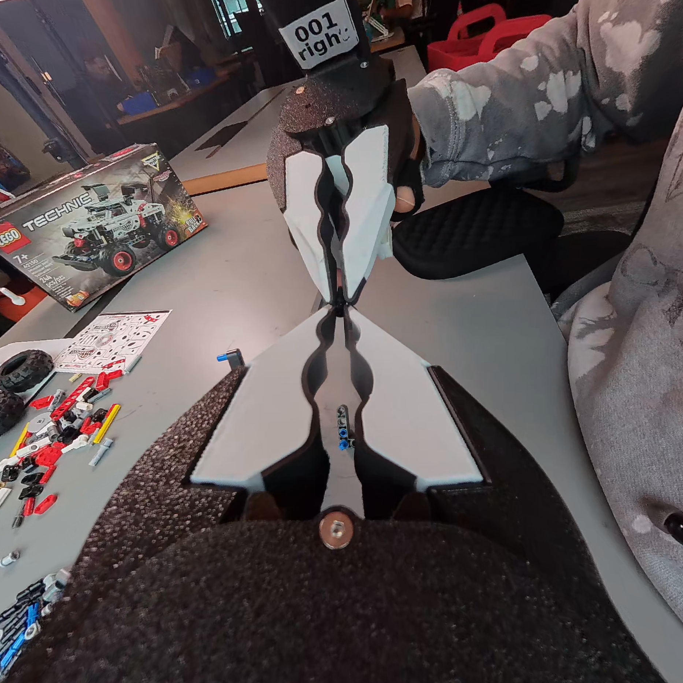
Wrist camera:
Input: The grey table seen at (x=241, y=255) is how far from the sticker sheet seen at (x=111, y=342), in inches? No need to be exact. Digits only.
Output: 8
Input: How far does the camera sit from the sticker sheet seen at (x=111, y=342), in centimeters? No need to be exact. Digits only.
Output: 39
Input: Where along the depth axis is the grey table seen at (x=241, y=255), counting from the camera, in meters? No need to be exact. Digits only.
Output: 0.47
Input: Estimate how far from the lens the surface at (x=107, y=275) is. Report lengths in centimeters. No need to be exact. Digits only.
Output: 48
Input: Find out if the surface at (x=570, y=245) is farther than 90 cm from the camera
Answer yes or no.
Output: No
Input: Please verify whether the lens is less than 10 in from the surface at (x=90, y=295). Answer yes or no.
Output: No
